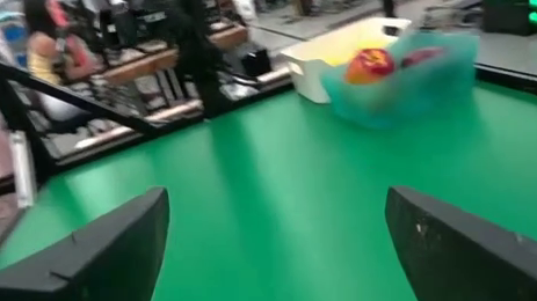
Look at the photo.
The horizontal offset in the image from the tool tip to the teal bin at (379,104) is 18 centimeters right.
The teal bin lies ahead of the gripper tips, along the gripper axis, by 38 centimeters.
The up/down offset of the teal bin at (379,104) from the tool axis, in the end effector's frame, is 7 centimeters down.
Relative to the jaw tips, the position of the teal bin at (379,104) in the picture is higher.
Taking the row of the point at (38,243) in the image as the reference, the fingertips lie above it.
